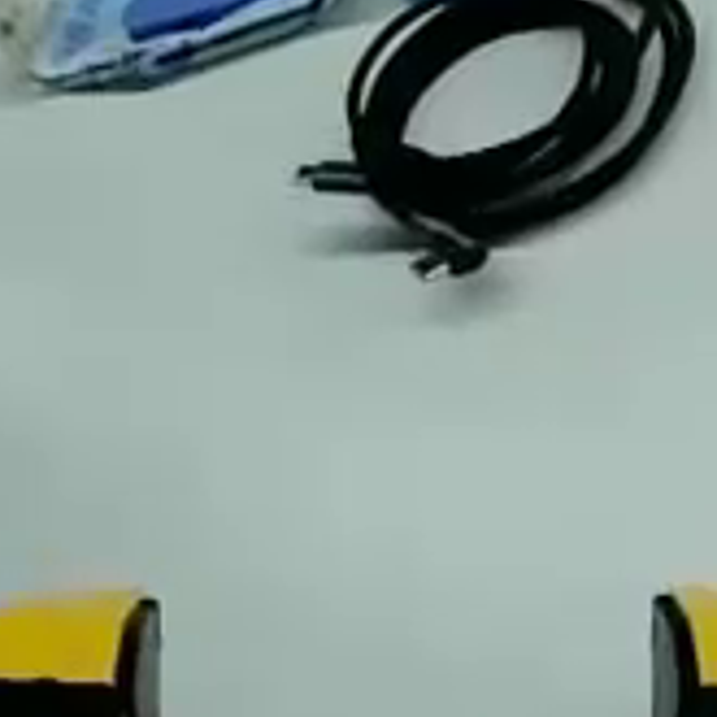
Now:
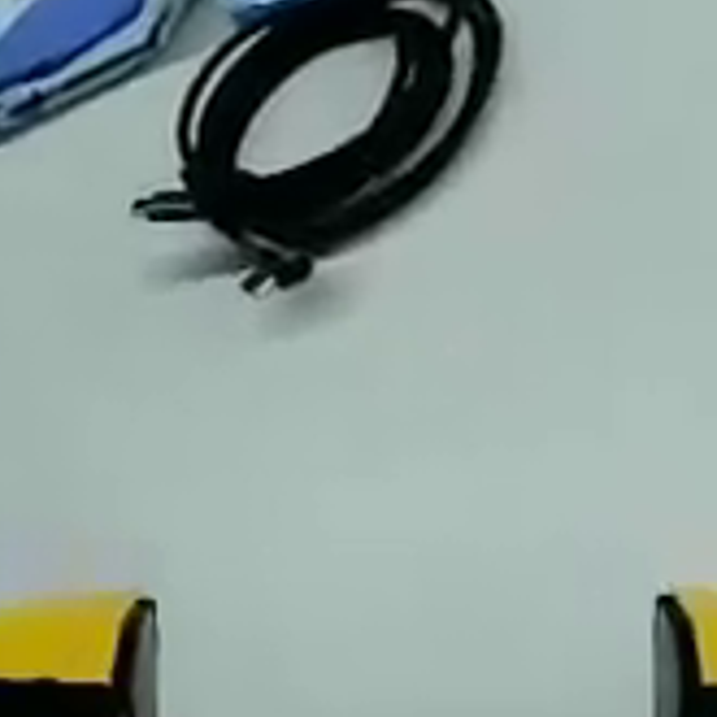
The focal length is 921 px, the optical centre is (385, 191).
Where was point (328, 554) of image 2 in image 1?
[480, 555]
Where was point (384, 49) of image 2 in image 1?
[569, 39]
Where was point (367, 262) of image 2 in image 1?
[545, 256]
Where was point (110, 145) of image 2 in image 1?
[271, 106]
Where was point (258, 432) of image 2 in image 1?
[414, 420]
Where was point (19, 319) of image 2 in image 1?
[155, 274]
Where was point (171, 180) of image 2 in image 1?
[340, 150]
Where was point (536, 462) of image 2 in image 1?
[710, 484]
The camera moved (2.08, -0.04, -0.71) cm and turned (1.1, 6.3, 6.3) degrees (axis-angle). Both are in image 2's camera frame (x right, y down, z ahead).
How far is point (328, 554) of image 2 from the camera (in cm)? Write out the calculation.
In image 1: (480, 555)
Lens distortion: too large to triangulate
Estimated depth ≈ 18.6 cm
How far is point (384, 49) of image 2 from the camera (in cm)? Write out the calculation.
In image 1: (569, 39)
Lens distortion: small
With the camera's turn undone = (569, 39) rotated by (-1.1, -6.3, -6.3) degrees = (449, 46)
Parallax in x = 449 − 384 = 65 px
Pixels from centre = 449 − 385 = 64 px
Depth = (focal length × move right − pixels from centre × move ahead) / parallax = (921 × 2.08 − 64 × (-0.71)) / 65 = (1915.68 − (-45.44)) / 65 = 1961.12 / 65 = 30.2 cm
